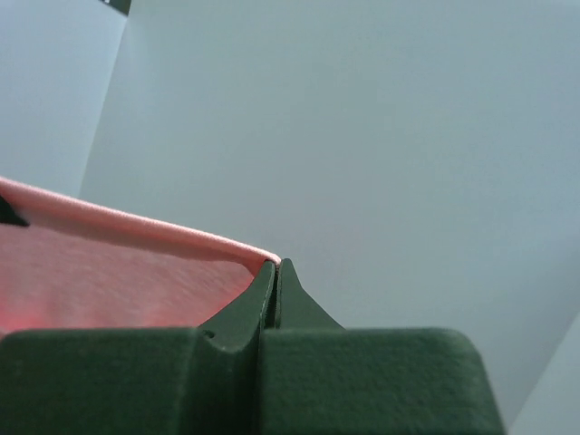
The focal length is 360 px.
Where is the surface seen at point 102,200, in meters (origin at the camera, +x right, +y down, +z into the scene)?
(-0.475, -0.049, 0.894)

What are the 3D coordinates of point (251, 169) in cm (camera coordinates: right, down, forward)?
(-8.6, -10.8, 76.2)

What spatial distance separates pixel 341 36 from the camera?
671 millimetres

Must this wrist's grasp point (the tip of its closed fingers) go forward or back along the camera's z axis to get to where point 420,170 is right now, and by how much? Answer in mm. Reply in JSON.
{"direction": "forward", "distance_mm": 516}

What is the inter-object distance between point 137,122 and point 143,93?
6.8cm

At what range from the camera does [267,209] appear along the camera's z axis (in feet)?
2.504

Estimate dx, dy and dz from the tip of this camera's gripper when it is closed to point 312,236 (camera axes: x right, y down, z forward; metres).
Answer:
(0.047, 0.014, 0.594)

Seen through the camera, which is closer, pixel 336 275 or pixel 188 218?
pixel 336 275

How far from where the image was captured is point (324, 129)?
2.314 feet

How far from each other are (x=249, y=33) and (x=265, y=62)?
0.221 feet

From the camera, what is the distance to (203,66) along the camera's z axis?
2.499 feet

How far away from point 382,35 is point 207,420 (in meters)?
0.728

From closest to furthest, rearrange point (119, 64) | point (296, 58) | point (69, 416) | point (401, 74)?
point (69, 416) < point (401, 74) < point (296, 58) < point (119, 64)

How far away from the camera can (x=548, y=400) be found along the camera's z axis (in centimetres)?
62.2

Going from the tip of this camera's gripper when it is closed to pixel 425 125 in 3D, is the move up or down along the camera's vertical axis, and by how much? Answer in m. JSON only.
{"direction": "up", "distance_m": 0.192}

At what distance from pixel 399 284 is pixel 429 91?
1.194ft

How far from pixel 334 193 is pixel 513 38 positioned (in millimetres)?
399

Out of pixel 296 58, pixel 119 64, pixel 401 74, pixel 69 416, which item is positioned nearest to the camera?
pixel 69 416

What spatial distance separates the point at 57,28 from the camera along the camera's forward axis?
689mm

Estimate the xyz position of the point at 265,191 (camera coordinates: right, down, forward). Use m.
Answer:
(-0.057, -0.060, 0.760)

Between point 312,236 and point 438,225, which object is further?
point 312,236

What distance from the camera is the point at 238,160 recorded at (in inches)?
30.23

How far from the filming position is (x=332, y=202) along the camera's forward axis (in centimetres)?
72.1

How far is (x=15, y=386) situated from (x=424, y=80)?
715 mm

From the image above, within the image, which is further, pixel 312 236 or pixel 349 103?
pixel 312 236

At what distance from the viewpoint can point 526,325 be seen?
652 millimetres

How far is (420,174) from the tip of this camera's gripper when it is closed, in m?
0.582
